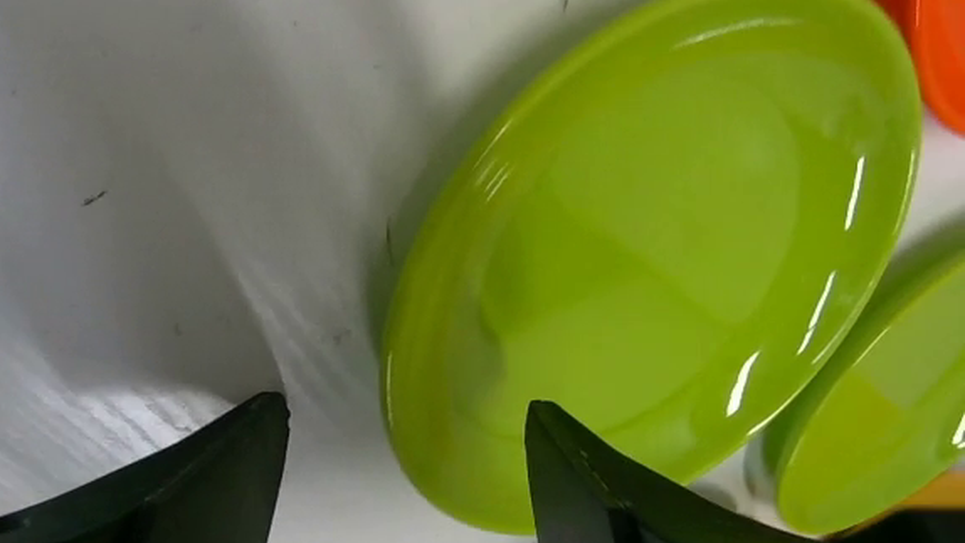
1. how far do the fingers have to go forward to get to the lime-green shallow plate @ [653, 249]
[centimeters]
4.0cm more.
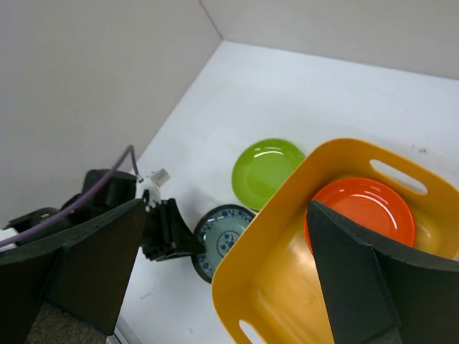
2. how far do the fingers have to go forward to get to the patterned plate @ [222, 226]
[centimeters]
18.9cm more.
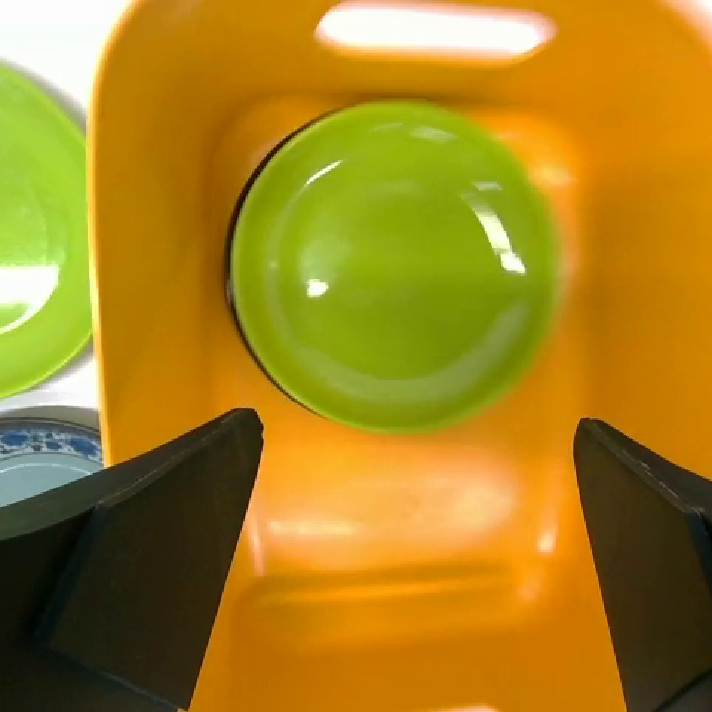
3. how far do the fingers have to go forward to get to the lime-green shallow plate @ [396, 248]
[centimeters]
13.4cm more.
